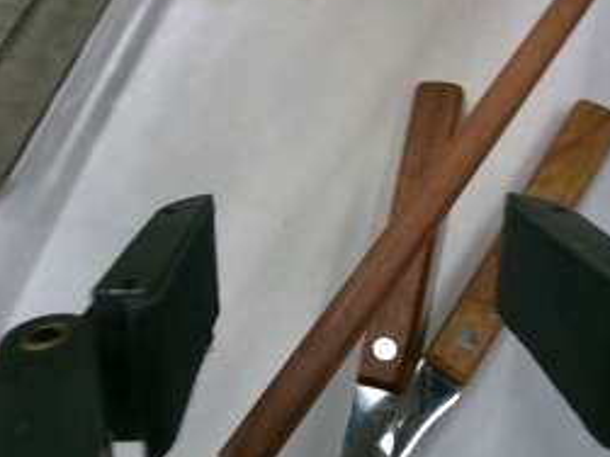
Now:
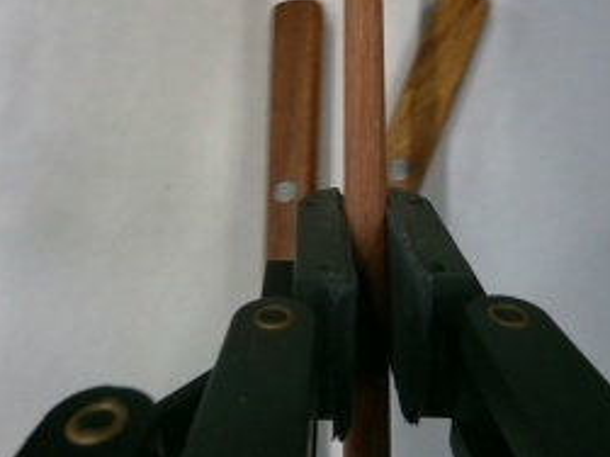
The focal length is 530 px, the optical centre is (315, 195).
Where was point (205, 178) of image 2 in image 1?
[322, 224]
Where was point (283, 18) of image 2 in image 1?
[425, 96]
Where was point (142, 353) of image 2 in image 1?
[229, 375]
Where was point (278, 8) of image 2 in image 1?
[421, 86]
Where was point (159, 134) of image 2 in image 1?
[287, 175]
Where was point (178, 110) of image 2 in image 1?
[309, 157]
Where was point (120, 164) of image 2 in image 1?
[246, 193]
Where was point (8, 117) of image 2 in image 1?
[154, 129]
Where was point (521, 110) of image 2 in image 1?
out of view
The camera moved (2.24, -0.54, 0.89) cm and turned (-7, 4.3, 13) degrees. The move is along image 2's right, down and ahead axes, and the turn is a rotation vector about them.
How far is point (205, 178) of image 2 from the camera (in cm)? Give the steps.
In image 1: (322, 224)
Lens distortion: small
Without the rotation = (322, 224) rotated by (7, -4.3, -13) degrees = (281, 162)
Parallax in x = 281 - 205 = 76 px
Pixels from centre = 281 - 315 = -34 px
Depth = (focal length * move right - pixels from centre * move ahead) / parallax = (530 * 2.24 - (-34) * 0.89) / 76 = (1187.2 - (-30.26)) / 76 = 1217.46 / 76 = 16.0 cm
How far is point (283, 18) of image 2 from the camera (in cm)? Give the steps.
In image 1: (425, 96)
Lens distortion: small
Without the rotation = (425, 96) rotated by (7, -4.3, -13) degrees = (354, 11)
Parallax in x = 354 - 283 = 71 px
Pixels from centre = 354 - 315 = 39 px
Depth = (focal length * move right - pixels from centre * move ahead) / parallax = (530 * 2.24 - 39 * 0.89) / 71 = (1187.2 - 34.71) / 71 = 1152.49 / 71 = 16.2 cm
